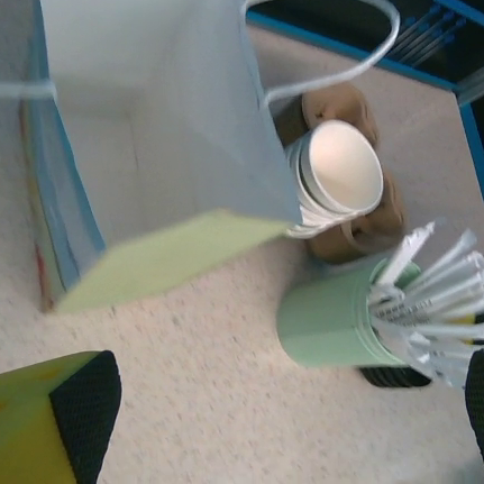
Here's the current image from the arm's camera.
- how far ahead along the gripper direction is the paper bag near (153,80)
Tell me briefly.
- 0.370 m or so.
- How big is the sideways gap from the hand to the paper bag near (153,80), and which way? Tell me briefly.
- Should be 0.139 m to the left.
